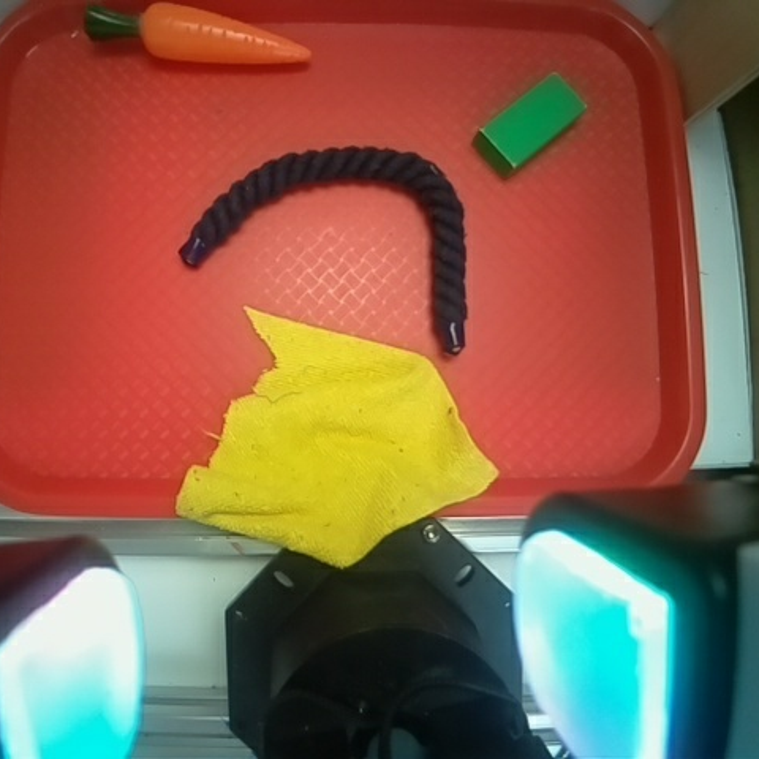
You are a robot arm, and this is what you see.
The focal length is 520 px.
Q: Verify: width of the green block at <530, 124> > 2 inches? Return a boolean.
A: False
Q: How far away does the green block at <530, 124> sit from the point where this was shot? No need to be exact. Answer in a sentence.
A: The camera is separated from the green block at <530, 124> by 11 inches.
